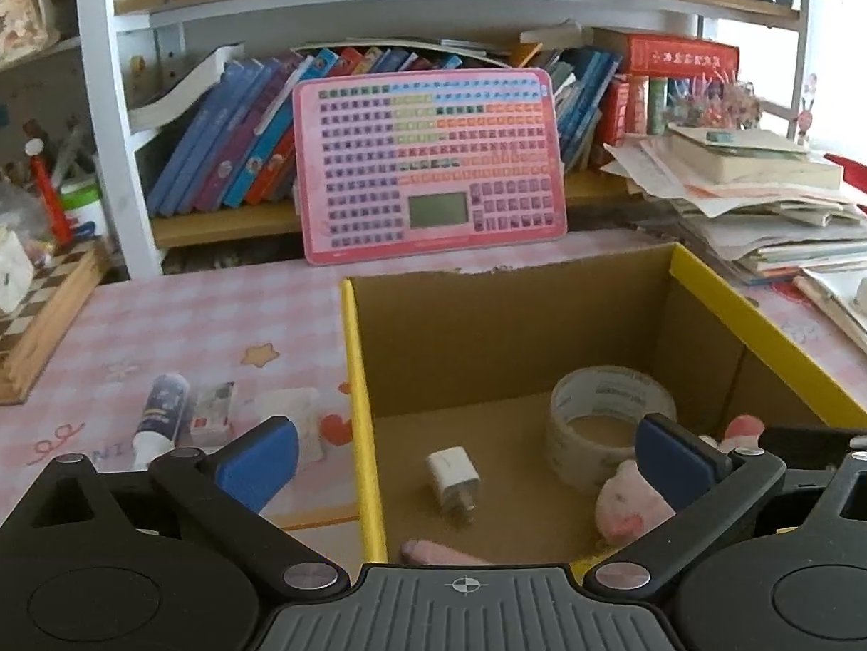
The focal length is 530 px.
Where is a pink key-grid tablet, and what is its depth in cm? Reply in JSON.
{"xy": [432, 171], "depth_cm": 60.2}
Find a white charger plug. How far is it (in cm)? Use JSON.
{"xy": [453, 474], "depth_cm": 29.7}
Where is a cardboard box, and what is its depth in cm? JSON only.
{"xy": [360, 406], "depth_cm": 21.8}
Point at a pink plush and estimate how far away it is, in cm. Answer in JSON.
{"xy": [627, 503], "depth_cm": 25.0}
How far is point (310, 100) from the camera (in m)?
0.562
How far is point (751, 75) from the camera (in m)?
0.893
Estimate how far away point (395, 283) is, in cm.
32.4
